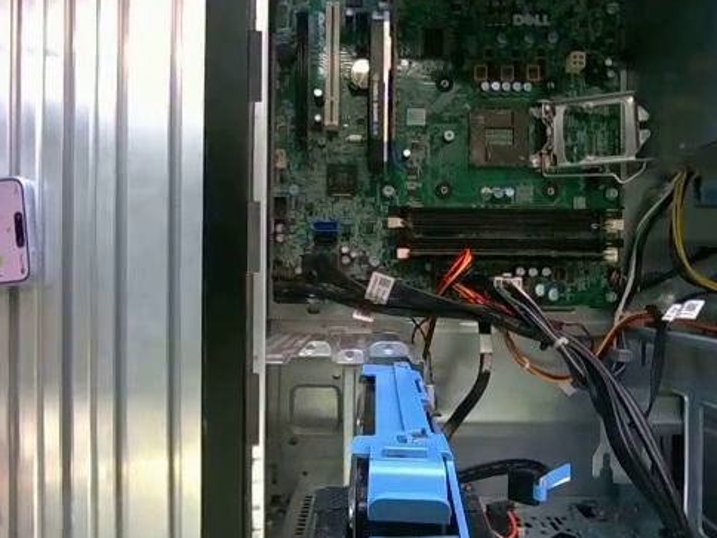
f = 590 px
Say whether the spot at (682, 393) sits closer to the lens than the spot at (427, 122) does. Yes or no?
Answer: Yes.
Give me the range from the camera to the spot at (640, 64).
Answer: Approximately 0.394 metres.
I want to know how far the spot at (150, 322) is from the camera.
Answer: Approximately 0.429 metres.
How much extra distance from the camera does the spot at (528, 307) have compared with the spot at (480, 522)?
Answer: Approximately 0.229 metres.
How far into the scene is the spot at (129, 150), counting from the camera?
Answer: Approximately 0.430 metres.
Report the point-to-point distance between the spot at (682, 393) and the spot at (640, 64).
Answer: Approximately 0.219 metres.
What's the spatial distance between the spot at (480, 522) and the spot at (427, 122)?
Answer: Approximately 0.325 metres.
